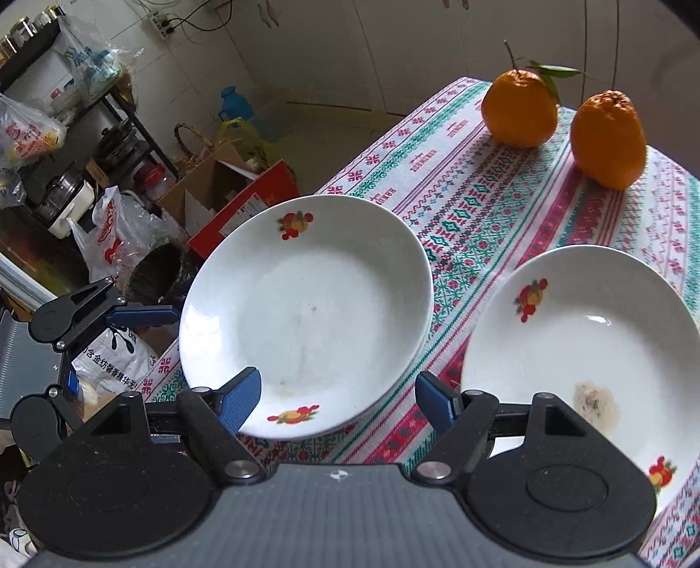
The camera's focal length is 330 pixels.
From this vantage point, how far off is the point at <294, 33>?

1.023 meters.

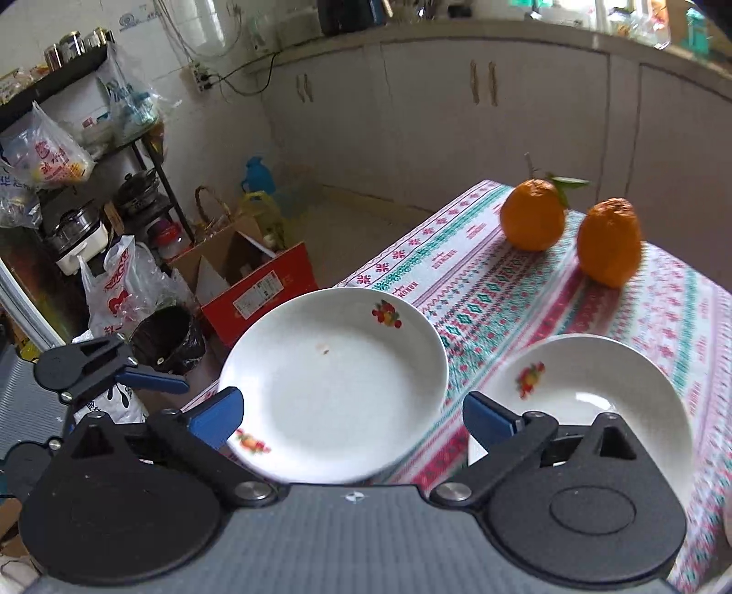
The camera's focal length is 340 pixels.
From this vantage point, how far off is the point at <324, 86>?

1.197 meters.

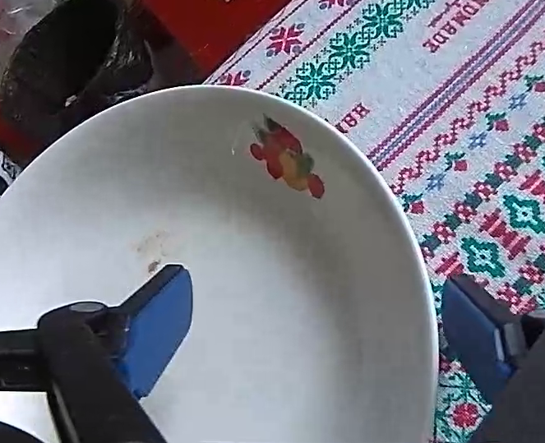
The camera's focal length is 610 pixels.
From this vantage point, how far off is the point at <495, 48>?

0.196 meters.

